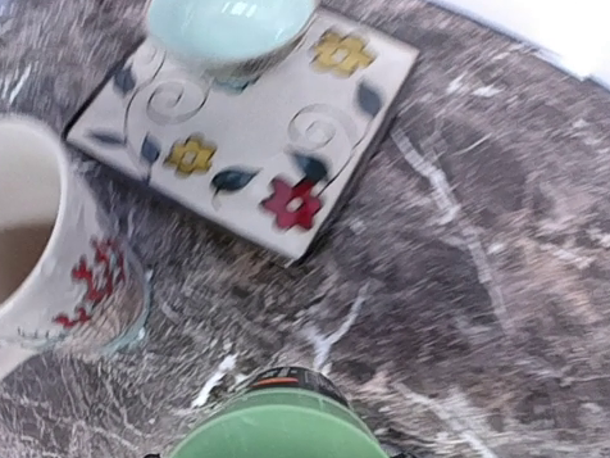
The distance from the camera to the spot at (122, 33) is 35.5 cm.
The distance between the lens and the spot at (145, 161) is 28.9 cm.
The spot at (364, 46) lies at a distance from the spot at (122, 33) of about 21.8 cm.
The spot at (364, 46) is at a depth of 33.6 cm.
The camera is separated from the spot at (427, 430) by 24.2 cm.
